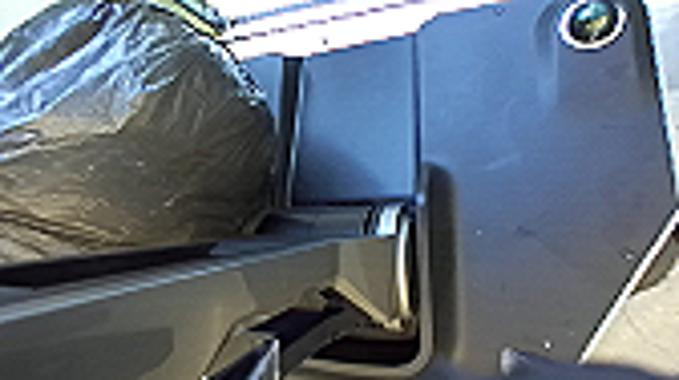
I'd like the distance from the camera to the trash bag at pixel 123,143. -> 28.0 cm.
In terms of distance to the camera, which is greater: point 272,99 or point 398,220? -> Point 272,99.
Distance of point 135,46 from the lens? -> 29.6 cm.
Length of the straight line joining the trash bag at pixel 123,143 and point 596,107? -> 43.8 cm.
